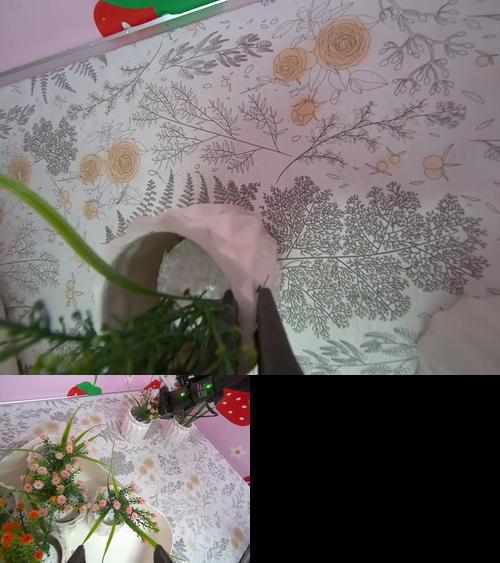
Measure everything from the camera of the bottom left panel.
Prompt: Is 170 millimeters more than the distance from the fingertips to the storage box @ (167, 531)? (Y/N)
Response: N

